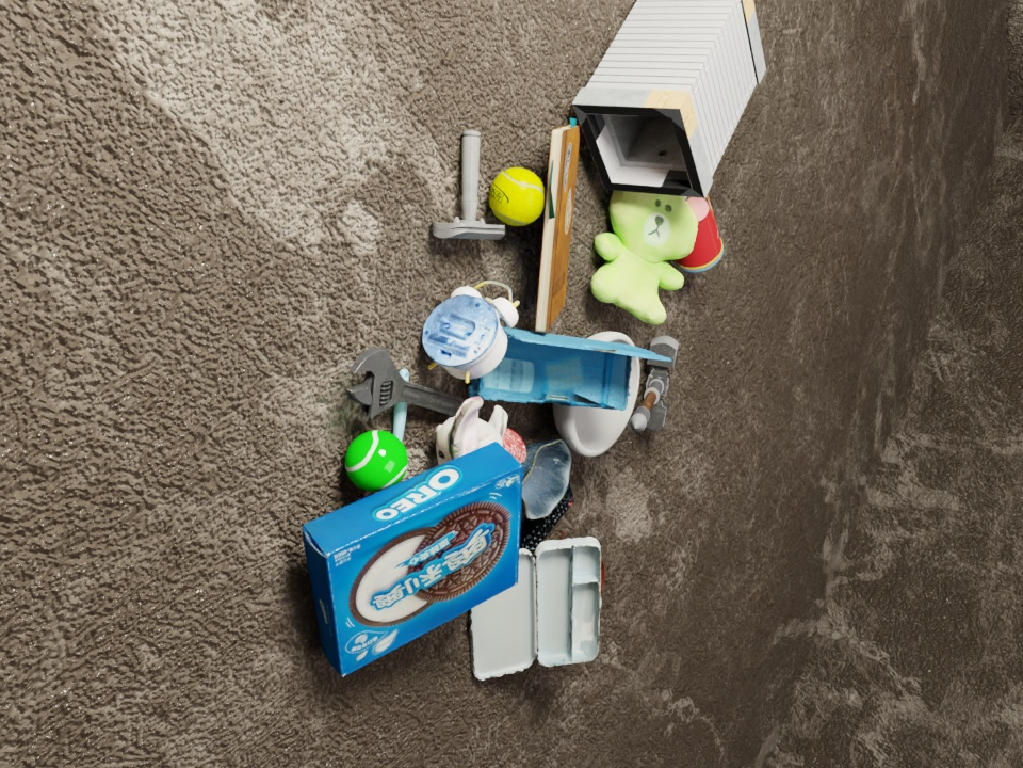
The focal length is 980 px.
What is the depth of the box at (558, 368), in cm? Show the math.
Opposite edges: (469, 390), (671, 361)
Physical size ≈ 25.0 cm
Apparent size = √((671 − 469)² + (390 − 361)²) = 204 px
Depth = focal length × physical size / apparent size = 980 × 25.0 / 204 = 120.1 cm
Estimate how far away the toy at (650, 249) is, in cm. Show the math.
Opposite edges: (677, 195), (643, 322)
Physical size ≈ 18.2 cm
Apparent size = √((677 − 643)² + (322 − 195)²) = 131 px
Depth = focal length × physical size / apparent size = 980 × 18.2 / 131 = 136.2 cm
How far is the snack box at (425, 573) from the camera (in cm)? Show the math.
Opposite edges: (313, 603), (520, 514)
Physical size ≈ 24.6 cm
Apparent size = √((520 − 313)² + (603 − 514)²) = 225 px
Depth = focal length × physical size / apparent size = 980 × 24.6 / 225 = 107.1 cm
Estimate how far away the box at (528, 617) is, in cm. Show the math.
Opposite edges: (546, 539), (546, 666)
Physical size ≈ 17.4 cm
Apparent size = 666 − 539 = 127 px
Depth = focal length × physical size / apparent size = 980 × 17.4 / 127 = 134.3 cm
